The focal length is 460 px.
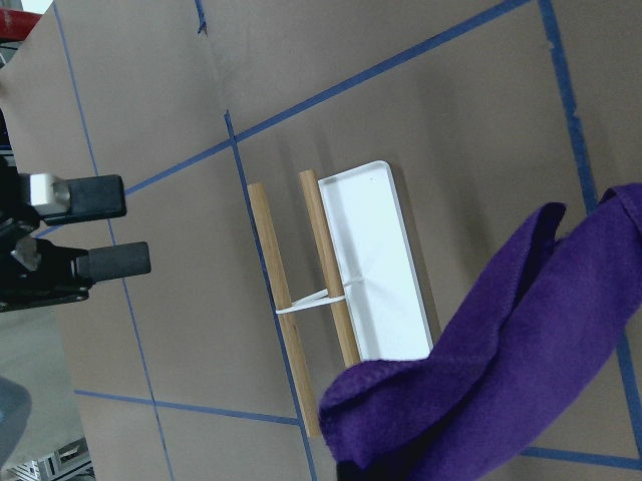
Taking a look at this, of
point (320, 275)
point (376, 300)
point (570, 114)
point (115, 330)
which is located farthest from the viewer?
point (115, 330)

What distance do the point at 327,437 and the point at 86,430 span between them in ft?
4.039

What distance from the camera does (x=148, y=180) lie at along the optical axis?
788 millimetres

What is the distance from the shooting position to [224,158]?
0.655m

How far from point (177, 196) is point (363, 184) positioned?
362mm

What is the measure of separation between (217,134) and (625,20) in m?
0.488

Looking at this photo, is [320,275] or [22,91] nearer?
[320,275]

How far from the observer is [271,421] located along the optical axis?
69.2cm

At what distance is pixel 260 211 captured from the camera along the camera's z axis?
43.0cm

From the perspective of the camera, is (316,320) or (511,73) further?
(316,320)

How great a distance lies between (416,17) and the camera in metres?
0.440

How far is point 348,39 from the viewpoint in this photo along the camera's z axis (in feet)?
1.614

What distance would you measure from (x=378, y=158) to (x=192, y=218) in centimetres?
35.6

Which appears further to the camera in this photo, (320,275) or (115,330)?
(115,330)

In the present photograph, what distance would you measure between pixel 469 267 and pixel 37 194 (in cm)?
36.2

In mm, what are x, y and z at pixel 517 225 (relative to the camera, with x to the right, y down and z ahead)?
(175, -12, 417)

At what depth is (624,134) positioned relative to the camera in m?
0.353

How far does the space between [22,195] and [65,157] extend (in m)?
0.834

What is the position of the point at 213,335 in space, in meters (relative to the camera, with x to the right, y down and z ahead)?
(-0.176, 0.155, 0.749)

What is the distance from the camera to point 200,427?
821mm

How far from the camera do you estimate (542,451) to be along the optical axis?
43.6cm

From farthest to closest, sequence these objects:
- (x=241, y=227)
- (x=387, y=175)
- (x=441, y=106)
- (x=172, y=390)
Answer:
1. (x=172, y=390)
2. (x=241, y=227)
3. (x=387, y=175)
4. (x=441, y=106)

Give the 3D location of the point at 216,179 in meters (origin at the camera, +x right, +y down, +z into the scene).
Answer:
(-0.154, -0.086, 0.673)
